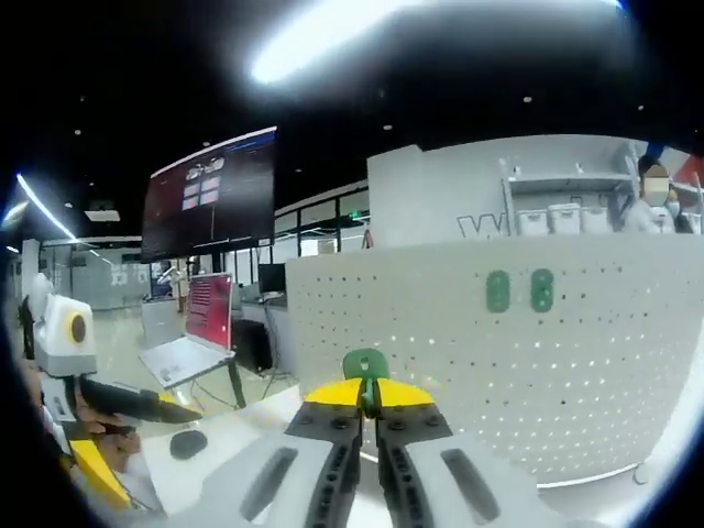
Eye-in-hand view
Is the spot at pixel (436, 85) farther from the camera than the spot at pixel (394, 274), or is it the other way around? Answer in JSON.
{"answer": "spot at pixel (436, 85)"}

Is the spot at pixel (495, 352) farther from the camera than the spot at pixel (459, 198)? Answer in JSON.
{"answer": false}

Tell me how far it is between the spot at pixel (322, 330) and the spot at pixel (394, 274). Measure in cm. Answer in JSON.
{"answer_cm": 16}

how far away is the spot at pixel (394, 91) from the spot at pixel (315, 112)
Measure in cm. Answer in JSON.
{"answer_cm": 88}

